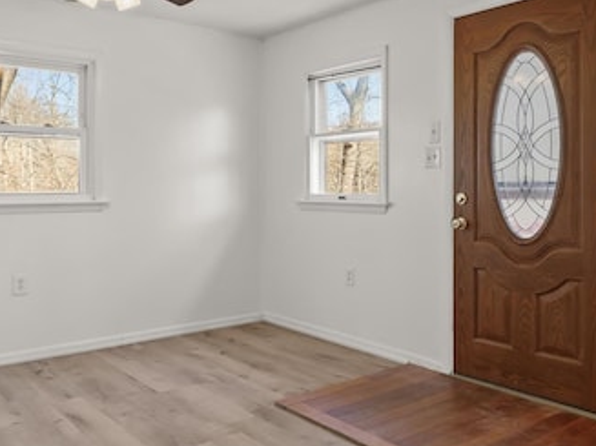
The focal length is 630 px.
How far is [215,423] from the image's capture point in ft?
10.3

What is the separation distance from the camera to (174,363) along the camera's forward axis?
419 centimetres

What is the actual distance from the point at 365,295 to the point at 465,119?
4.79 ft

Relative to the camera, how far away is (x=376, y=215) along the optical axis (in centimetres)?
430

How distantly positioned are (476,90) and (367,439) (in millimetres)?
2019

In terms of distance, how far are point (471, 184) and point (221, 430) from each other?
6.28 feet

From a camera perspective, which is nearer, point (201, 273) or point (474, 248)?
point (474, 248)

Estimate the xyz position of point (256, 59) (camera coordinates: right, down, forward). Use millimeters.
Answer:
(-346, -1386, 5302)

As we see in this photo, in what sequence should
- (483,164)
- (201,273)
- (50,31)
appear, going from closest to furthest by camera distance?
(483,164) → (50,31) → (201,273)

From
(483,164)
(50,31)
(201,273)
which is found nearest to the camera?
(483,164)

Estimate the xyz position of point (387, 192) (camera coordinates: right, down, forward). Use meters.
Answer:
(0.60, -0.21, 4.19)

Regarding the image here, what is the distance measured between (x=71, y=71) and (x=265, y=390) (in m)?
2.59

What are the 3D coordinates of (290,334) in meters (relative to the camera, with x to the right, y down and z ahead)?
(-0.05, 0.86, 4.94)

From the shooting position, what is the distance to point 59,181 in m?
4.50

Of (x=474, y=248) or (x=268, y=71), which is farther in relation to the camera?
(x=268, y=71)

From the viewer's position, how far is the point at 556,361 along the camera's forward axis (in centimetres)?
320

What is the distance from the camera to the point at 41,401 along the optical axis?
3.52 metres

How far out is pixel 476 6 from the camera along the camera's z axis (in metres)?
3.51

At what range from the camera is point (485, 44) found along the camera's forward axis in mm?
3482

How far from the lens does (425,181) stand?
12.9ft

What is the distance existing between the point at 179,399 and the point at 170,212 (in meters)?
1.77

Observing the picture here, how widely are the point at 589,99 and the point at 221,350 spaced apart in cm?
288
